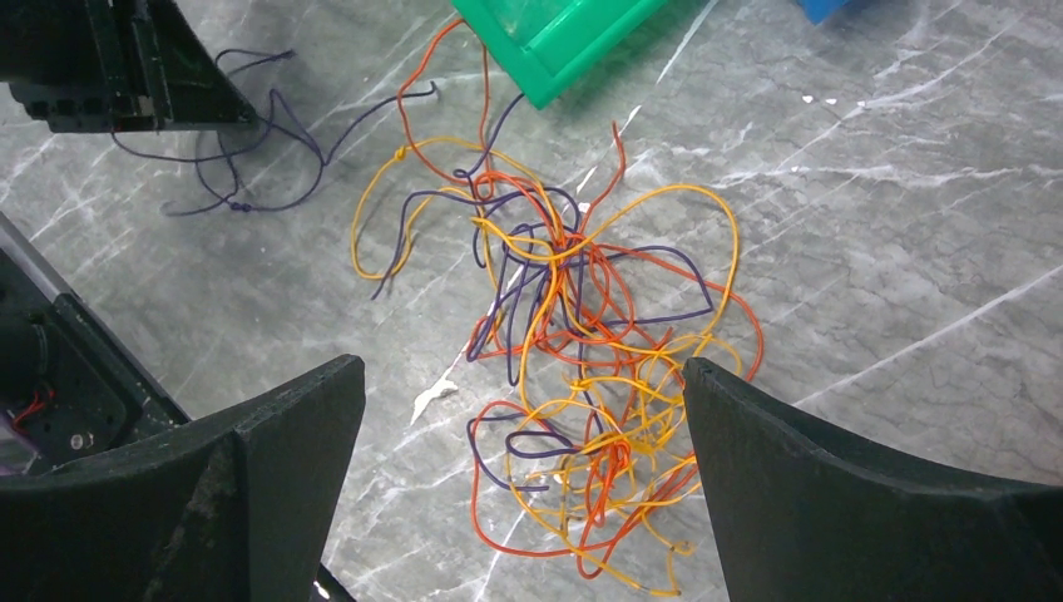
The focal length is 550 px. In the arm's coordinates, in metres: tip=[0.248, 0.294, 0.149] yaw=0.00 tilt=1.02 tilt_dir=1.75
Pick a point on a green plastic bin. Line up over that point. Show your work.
Green plastic bin: at (548, 38)
Going straight down, the gripper lands at: (607, 366)
Offset right in the image ≈ -0.017 m
Offset up in the image ≈ 0.154 m
Image right, in the arm's axes = (cos(yaw), sin(yaw)) = (cos(0.00), sin(0.00)) = (1.000, 0.000)
Image up, in the arm's axes = (-sin(yaw), cos(yaw)) = (0.000, 1.000)
Move = offset right * image right + offset up * image up = -0.017 * (1.000, 0.000) + 0.154 * (0.000, 1.000) = (-0.017, 0.154) m
New position = tip + move = (0.248, 0.294) + (-0.017, 0.154) = (0.231, 0.448) m
Length of the move = sqrt((-0.017)^2 + 0.154^2) = 0.155 m
Lined up to begin with (within 0.02 m)? 0.155 >= 0.02, so no
